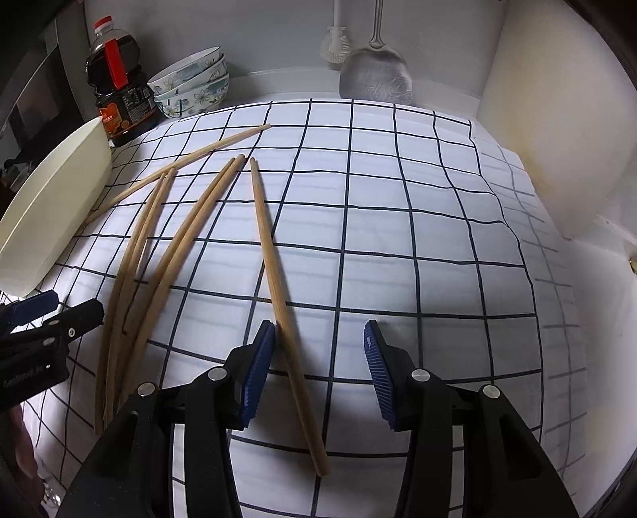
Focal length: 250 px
So how far away from us is the single chopstick at column 275, row 271 in this picture? Round it. Answer in a sentence.
Answer: The single chopstick at column 275, row 271 sits about 14 cm away.
So how far away from us is the spot at column 321, row 391 in this picture? Round it. Answer in a sentence.
Answer: The spot at column 321, row 391 sits about 11 cm away.
So how far away from us is the spot at column 359, row 105 in this picture? Round it. Answer in a sentence.
Answer: The spot at column 359, row 105 sits about 22 cm away.
So how far away from us is the spot at column 315, row 362 in this picture? Round it. Answer in a sentence.
Answer: The spot at column 315, row 362 sits about 12 cm away.
